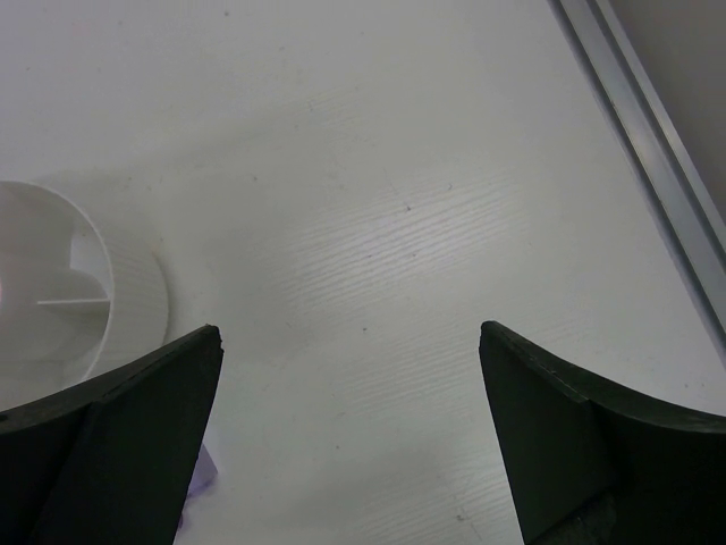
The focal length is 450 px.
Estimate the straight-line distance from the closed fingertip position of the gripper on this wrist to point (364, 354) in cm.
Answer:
18.6

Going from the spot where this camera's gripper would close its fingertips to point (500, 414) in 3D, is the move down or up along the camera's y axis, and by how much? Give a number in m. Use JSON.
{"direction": "down", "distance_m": 0.020}

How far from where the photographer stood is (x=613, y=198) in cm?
34.8

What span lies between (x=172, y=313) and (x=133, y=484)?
0.264 m

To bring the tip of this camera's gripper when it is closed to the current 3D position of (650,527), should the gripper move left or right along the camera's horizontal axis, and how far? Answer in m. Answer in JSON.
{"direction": "right", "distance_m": 0.047}

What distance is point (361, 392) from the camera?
326 millimetres

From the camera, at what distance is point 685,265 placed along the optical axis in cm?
34.2

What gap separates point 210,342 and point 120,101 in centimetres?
32.2

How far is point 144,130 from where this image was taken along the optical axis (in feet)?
1.193

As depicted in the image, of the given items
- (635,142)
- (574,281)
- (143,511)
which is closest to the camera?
(143,511)

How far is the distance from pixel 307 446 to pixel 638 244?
0.956ft

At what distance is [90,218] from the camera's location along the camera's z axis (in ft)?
0.832

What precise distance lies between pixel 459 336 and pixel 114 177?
11.80 inches

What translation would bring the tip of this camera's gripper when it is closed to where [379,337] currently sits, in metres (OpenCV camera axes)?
(0.016, 0.027, 0.184)

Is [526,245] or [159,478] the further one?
[526,245]

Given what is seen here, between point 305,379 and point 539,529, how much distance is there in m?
0.244

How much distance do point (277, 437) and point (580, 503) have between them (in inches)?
10.75

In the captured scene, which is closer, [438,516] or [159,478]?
[159,478]

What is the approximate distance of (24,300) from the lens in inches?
9.19

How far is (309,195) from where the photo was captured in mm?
352

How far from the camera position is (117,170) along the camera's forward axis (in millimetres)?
358

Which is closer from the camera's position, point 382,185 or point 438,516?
point 438,516

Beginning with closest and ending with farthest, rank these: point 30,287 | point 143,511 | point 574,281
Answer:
point 143,511, point 30,287, point 574,281

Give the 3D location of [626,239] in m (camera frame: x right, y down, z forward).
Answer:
(0.201, -0.028, 0.343)

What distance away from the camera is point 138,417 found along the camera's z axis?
0.095 meters

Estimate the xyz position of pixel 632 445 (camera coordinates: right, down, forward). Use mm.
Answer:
(39, 25, 64)

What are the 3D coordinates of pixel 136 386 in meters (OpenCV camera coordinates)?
(-0.049, 0.024, 0.095)
